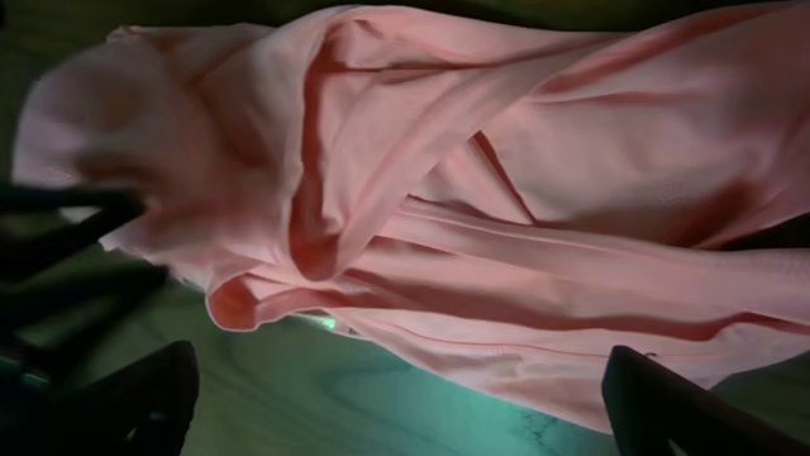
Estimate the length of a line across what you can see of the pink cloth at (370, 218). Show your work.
Real span ≈ 28.6 cm
Endpoints: (137, 220), (793, 216)
Span in the image = √((793 − 137)² + (220 − 216)²) = 656 px
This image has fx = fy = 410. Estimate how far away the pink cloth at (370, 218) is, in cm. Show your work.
Distance = focal length × real span ÷ span in the image = 410 × 28.6 ÷ 656 = 17.9 cm
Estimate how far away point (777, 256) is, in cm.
13.8
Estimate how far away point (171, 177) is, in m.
0.220
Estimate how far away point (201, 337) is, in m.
0.332
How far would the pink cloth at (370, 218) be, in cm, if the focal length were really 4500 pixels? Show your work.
Distance = focal length × real span ÷ span in the image = 4500 × 28.6 ÷ 656 = 196.2 cm
